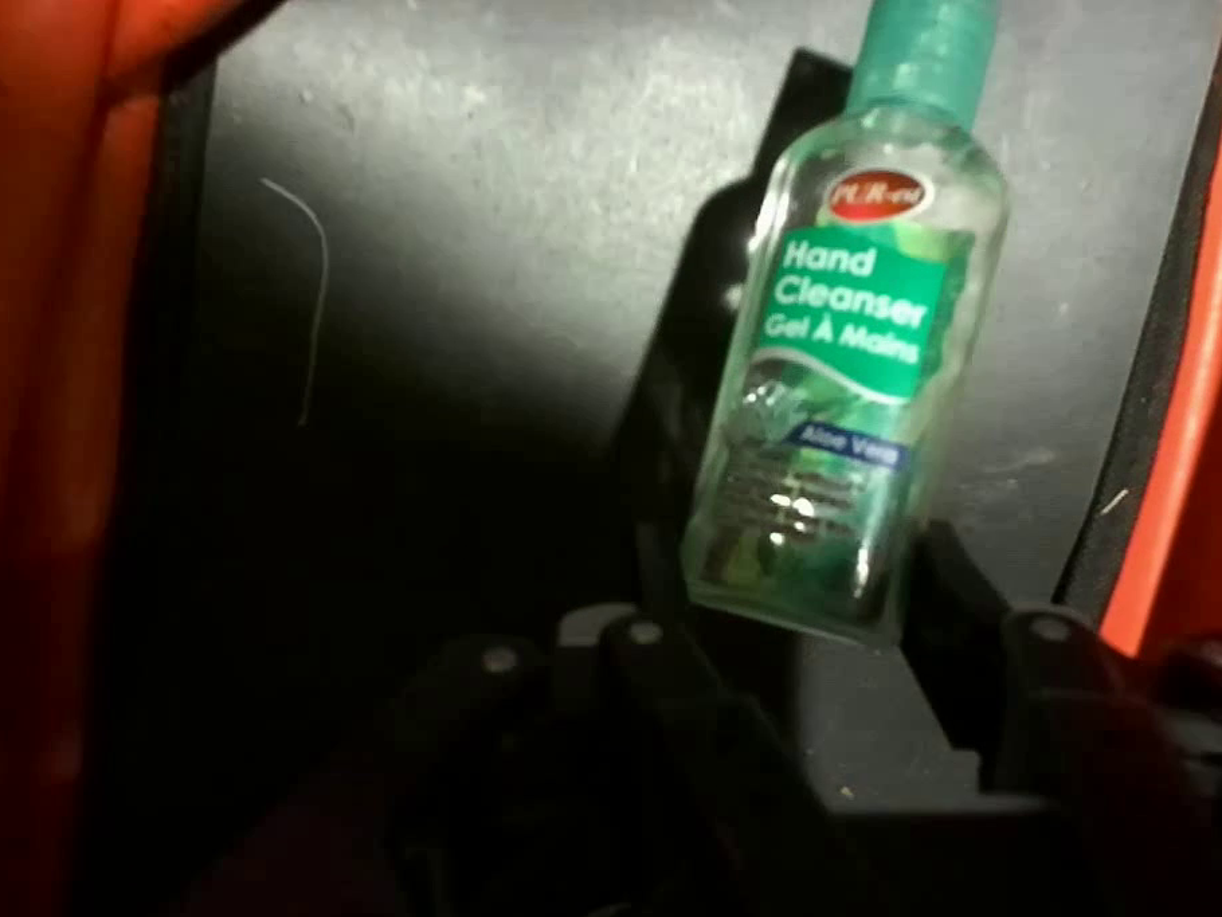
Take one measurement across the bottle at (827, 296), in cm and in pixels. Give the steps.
Physical size ≈ 3.7 cm
Opposite edges: (748, 274), (975, 338)
Apparent size = √((975 - 748)² + (338 - 274)²) = 236 px
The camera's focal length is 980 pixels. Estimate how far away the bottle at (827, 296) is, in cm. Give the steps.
Distance = focal length · physical size / apparent size = 980 · 3.7 / 236 = 15.4 cm
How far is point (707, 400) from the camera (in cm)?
21.4
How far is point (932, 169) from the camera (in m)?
0.147
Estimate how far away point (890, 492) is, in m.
0.149
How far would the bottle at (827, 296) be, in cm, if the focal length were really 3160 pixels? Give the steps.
Distance = focal length · physical size / apparent size = 3160 · 3.7 / 236 = 49.5 cm
